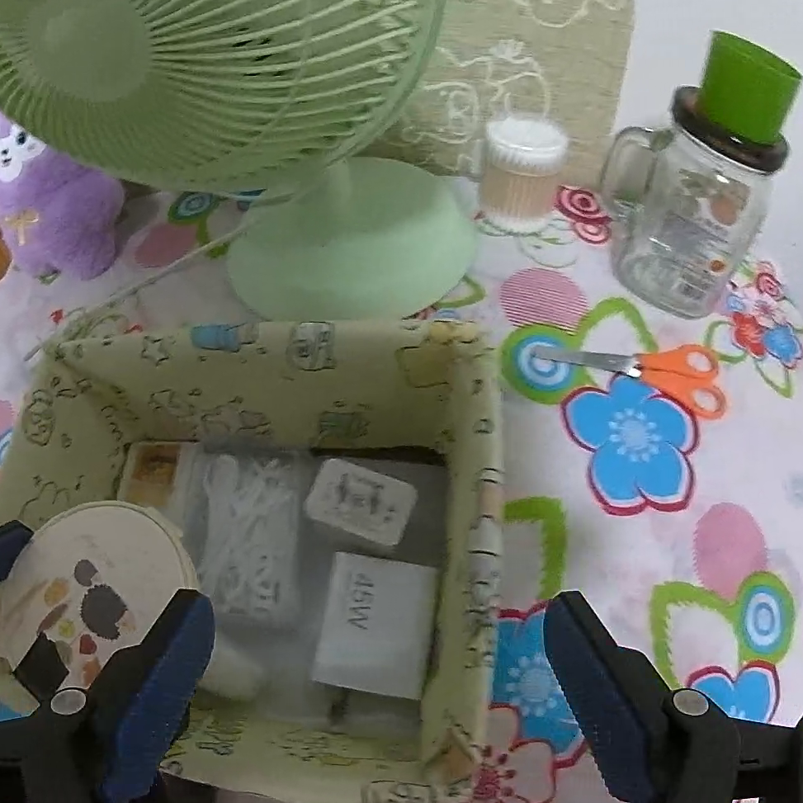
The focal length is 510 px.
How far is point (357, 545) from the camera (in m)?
0.206
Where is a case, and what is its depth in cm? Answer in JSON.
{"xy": [93, 593], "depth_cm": 13.7}
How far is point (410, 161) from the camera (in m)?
0.361
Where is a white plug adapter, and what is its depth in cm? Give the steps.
Pixel: (359, 500)
Endpoints: (313, 483), (409, 520)
Size in pixels = sqrt((409 - 313)**2 + (520 - 483)**2) = 103 px
Actual size ~ 4.0 cm
Distance from the camera = focal length * actual size / size in pixels = 510 * 4.0 / 103 = 19.8 cm
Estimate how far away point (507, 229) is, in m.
0.327
